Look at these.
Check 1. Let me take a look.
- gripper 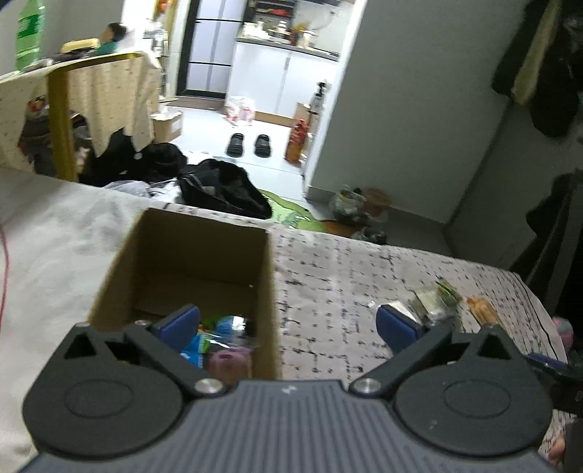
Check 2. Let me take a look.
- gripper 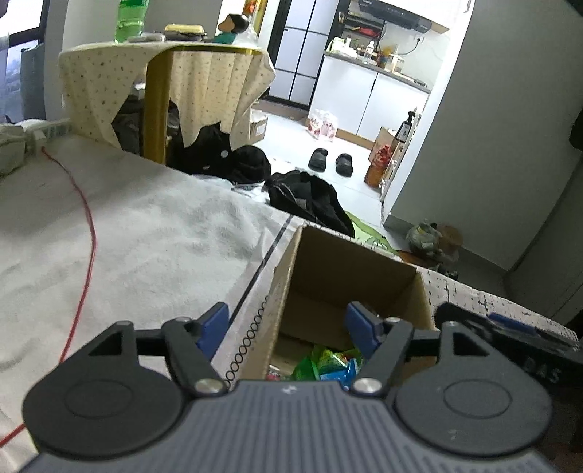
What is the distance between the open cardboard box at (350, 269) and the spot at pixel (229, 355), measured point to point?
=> 16.5 centimeters
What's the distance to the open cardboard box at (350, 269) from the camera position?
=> 30.8 centimeters
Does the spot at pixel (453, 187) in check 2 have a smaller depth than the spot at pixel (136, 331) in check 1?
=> no
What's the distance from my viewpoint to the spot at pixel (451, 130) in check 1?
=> 114.5 centimeters
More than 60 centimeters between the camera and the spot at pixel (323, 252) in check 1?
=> no
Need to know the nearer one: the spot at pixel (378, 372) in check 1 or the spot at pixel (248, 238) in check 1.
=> the spot at pixel (378, 372) in check 1
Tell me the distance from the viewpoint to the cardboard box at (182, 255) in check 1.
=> 31.6 centimeters
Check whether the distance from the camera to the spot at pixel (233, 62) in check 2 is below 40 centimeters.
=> no
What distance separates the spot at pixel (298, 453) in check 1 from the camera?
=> 3.9 centimeters
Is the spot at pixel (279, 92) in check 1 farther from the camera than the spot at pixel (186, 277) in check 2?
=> yes
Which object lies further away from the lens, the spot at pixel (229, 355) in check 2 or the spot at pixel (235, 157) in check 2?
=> the spot at pixel (235, 157) in check 2
